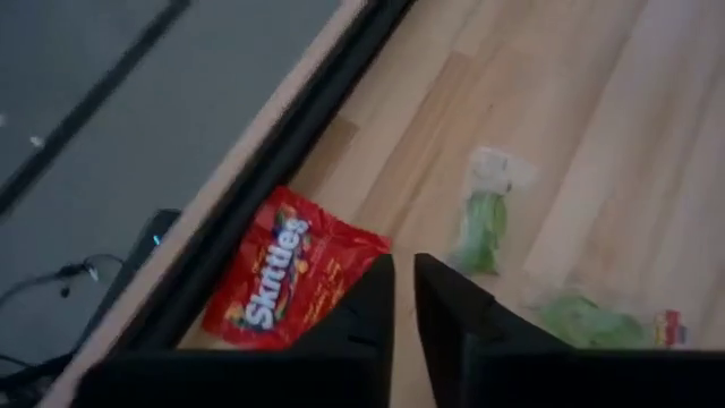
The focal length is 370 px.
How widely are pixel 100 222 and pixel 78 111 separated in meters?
0.396

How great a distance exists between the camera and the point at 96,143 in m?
1.141

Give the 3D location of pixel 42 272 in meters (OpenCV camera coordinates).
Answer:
(-0.922, 0.187, 1.037)

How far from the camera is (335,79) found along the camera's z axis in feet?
0.680

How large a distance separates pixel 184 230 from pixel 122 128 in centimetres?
120.5

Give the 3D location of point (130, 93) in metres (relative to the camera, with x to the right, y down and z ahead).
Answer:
(-0.764, -0.371, 1.185)

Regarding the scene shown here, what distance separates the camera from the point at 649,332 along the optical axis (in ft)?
0.565

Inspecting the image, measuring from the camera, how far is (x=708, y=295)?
18.5cm

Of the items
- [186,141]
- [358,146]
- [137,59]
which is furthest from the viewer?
[137,59]

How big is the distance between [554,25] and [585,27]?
0.019 metres

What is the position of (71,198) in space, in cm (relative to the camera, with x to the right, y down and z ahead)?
(-88.4, -2.5, 109.4)

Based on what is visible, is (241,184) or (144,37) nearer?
(241,184)

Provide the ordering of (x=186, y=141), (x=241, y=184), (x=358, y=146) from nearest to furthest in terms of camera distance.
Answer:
(x=241, y=184) → (x=358, y=146) → (x=186, y=141)

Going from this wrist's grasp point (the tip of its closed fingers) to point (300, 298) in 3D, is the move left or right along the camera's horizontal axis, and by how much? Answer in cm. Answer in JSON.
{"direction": "left", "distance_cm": 4.2}

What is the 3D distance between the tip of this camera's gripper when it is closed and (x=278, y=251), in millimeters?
96

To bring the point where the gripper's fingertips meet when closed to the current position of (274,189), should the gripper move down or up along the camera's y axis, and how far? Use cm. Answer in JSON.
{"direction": "up", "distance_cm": 2.8}

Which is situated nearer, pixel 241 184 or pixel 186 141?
pixel 241 184

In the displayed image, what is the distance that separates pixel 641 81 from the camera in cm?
22.0

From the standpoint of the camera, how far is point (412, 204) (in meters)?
0.203

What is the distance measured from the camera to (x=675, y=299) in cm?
18.5

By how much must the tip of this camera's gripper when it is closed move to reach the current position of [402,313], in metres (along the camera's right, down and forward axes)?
(0.009, 0.035, 0.078)

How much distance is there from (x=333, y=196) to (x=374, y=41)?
9.7 centimetres

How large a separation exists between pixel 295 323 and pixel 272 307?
14mm

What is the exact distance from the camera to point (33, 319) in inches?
39.46

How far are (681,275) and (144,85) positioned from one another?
1408mm

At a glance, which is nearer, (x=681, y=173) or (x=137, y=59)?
(x=681, y=173)

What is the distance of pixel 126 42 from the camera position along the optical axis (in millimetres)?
1240
